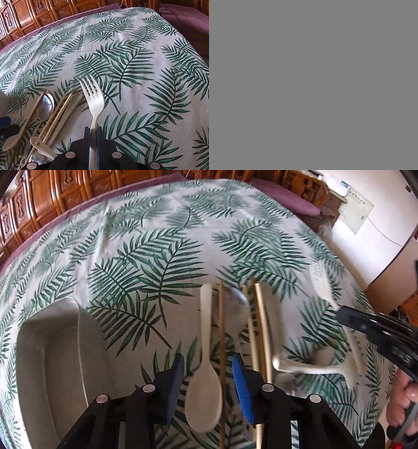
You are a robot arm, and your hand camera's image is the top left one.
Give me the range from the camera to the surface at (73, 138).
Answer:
167 mm.
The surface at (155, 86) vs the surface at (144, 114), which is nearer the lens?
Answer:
The surface at (144, 114).
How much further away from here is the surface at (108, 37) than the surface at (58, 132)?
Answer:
160 mm.
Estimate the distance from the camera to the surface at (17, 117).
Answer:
217 mm.
